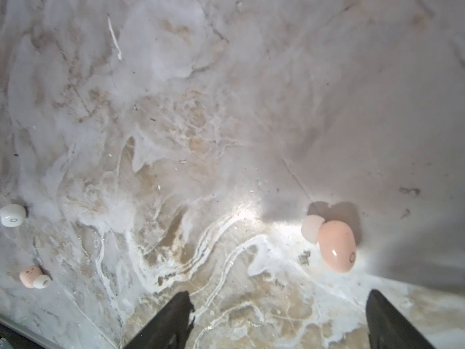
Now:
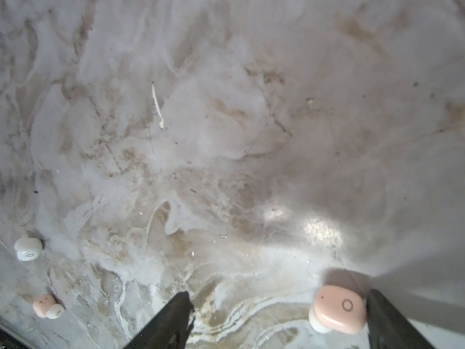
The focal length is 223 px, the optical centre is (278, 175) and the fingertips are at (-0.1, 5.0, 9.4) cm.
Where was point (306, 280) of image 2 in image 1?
[257, 191]
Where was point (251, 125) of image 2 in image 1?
[194, 39]
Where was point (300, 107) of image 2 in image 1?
[232, 12]
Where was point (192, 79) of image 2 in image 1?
[140, 4]
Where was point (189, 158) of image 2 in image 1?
[146, 85]
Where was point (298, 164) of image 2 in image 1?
[237, 69]
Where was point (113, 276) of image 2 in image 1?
[92, 231]
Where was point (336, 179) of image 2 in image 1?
[270, 78]
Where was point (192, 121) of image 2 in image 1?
[144, 47]
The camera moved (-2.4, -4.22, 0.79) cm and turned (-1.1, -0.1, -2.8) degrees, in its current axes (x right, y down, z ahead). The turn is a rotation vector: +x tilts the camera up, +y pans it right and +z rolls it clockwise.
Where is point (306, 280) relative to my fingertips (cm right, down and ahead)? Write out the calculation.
In image 1: (257, 191)
Lens distortion: small
Without the rotation = (257, 191) rotated by (1.1, 0.1, 2.8) degrees = (257, 186)
Disparity in y = 186 - 280 = -94 px
Pixels from centre = 186 - 175 = 11 px
Depth = (focal length * move down - pixels from centre * move ahead) / disparity = (223 * (-4.22) - 11 * 0.79) / (-94) = (-941.06 - 8.69) / (-94) = -949.75 / (-94) = 10.1 cm
Right of the camera ~ 1.2 cm
Down from the camera ~ 4.5 cm
Offset = (right, down, depth) - fingertips = (1.2, 4.5, 10.1) - (-0.1, 5.0, 9.4) = (1.3, -0.5, 0.7) cm
Between the fingers? maybe
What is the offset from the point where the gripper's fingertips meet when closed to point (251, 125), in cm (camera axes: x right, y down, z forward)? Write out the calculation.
In image 1: (194, 39)
Lens distortion: small
Without the rotation = (194, 39) rotated by (1.1, 0.1, 2.8) degrees = (200, 29)
Disparity in y = 29 - 125 = -96 px
Pixels from centre = 29 - 175 = -146 px
Depth = (focal length * move down - pixels from centre * move ahead) / disparity = (223 * (-4.22) - (-146) * 0.79) / (-96) = (-941.06 - (-115.34)) / (-96) = -825.72 / (-96) = 8.6 cm
Right of the camera = (x - centre x) * depth / focal length = (251 - 278) * 8.6 / 223 = -1.0 cm
Down from the camera = (y - centre y) * depth / focal length = (125 - 175) * 8.6 / 223 = -1.9 cm
Offset = (right, down, depth) - fingertips = (-1.0, -1.9, 8.6) - (-0.1, 5.0, 9.4) = (-0.9, -6.9, -0.8) cm
Between the fingers? no
